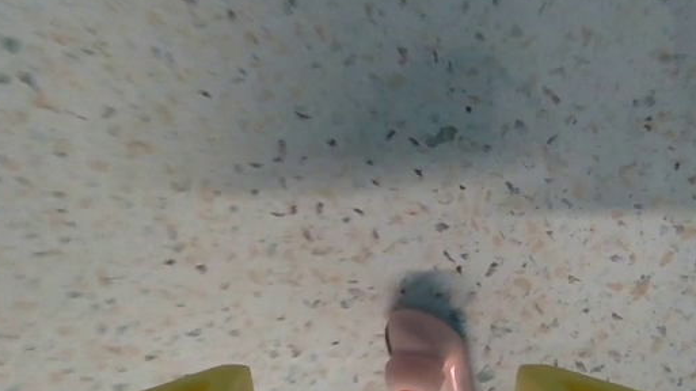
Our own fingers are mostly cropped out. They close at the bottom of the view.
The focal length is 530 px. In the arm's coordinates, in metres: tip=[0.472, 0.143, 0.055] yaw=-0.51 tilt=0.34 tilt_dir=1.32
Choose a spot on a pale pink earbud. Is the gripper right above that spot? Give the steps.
Pale pink earbud: at (426, 363)
Spot straight below the gripper: (394, 322)
Error right in the image ≈ 0.008 m
Error up in the image ≈ -0.006 m
Image right, in the arm's axes = (cos(yaw), sin(yaw)) = (cos(-0.51), sin(-0.51)) = (0.873, -0.488)
Image up, in the arm's axes = (-sin(yaw), cos(yaw)) = (0.488, 0.873)
Move = error right × image right + error up × image up = 0.008 × (0.873, -0.488) + (-0.006) × (0.488, 0.873) = (0.004, -0.009) m
Goal = tip + move = (0.472, 0.143) + (0.004, -0.009) = (0.476, 0.134) m
Distance to move = √(0.004² + (-0.009)²) = 0.010 m
Lined up (within 0.02 m)? 0.010 < 0.02, so yes
